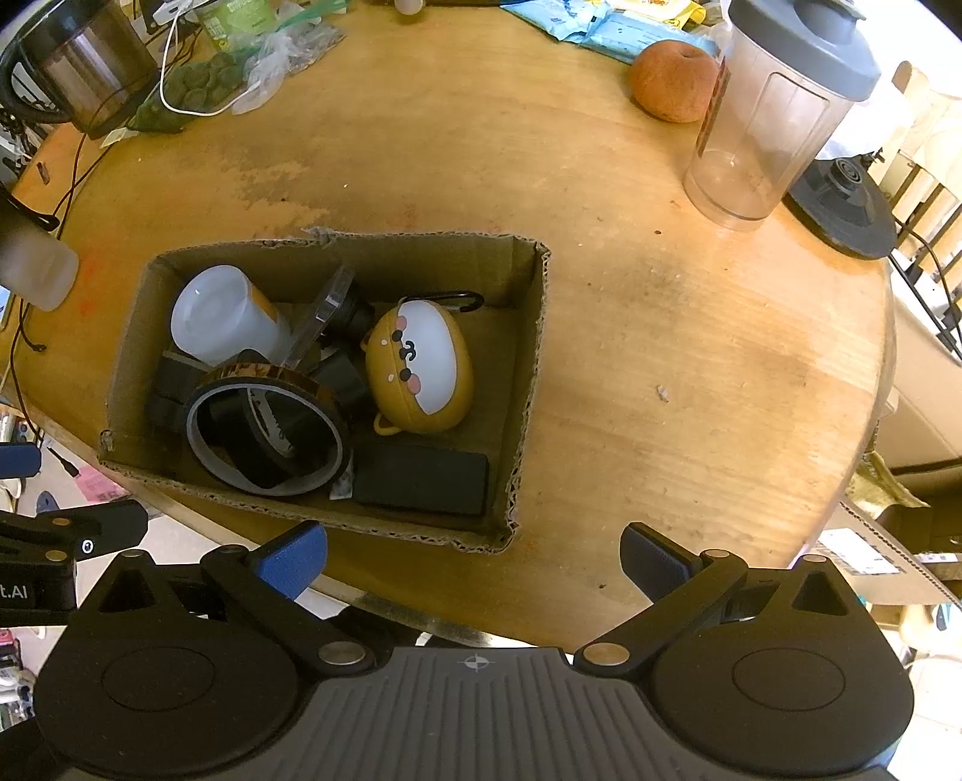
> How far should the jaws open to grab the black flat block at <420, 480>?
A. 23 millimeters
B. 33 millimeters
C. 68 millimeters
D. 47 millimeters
B. 33 millimeters
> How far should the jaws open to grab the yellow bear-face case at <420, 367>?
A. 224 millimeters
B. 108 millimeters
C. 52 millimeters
C. 52 millimeters
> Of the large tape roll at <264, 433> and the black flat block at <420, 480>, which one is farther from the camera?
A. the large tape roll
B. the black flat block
B. the black flat block
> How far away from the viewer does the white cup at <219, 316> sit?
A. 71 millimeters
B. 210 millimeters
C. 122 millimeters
B. 210 millimeters
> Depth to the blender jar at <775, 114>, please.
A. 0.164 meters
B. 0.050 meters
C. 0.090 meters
A. 0.164 meters
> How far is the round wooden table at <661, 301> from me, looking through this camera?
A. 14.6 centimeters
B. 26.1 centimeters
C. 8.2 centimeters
B. 26.1 centimeters
